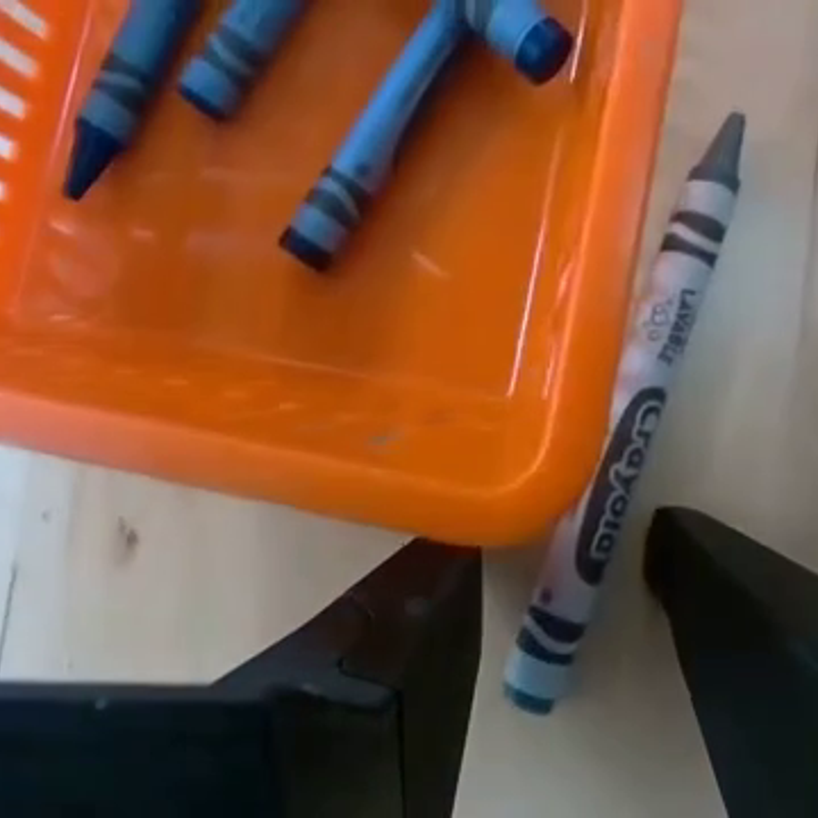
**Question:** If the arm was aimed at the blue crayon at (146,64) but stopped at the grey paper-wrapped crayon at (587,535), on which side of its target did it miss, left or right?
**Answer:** right

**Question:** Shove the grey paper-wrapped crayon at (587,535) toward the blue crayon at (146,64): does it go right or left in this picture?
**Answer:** left

